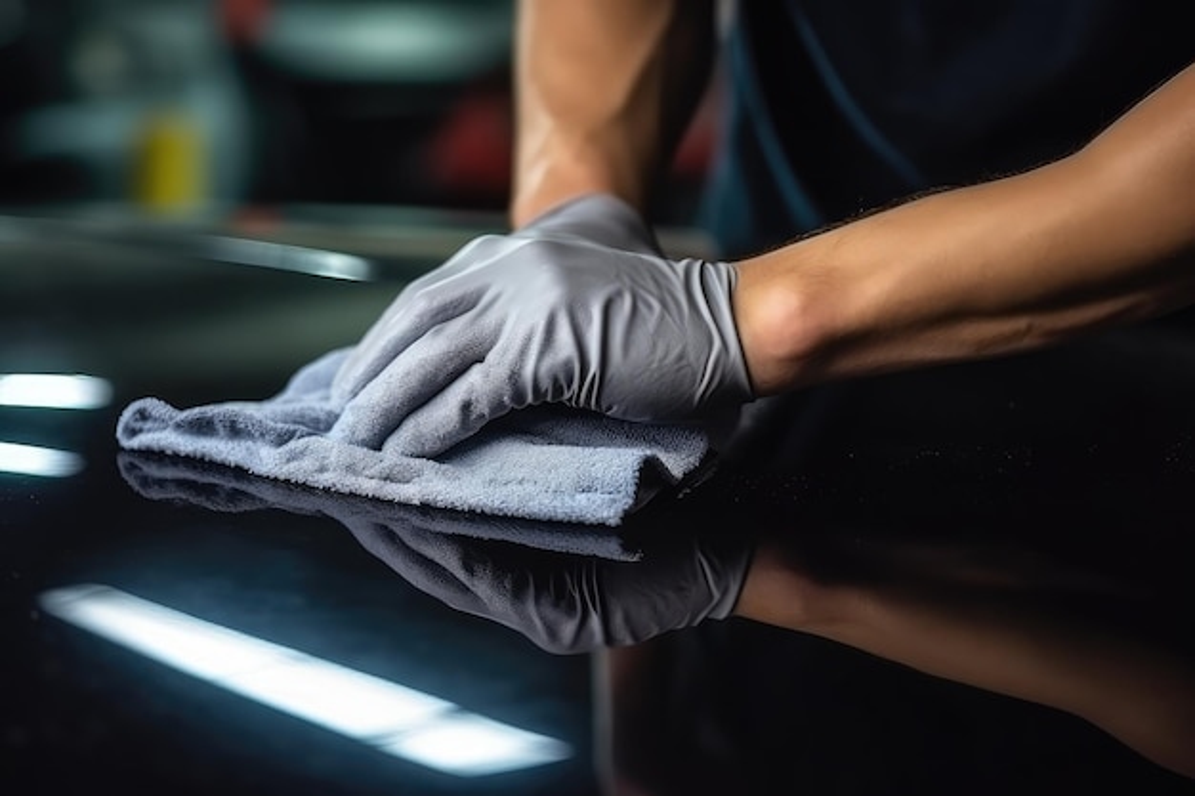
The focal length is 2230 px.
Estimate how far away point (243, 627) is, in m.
0.83
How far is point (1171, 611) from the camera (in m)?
0.87
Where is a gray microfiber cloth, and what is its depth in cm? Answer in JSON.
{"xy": [449, 480], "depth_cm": 96.1}
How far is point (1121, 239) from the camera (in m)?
0.98
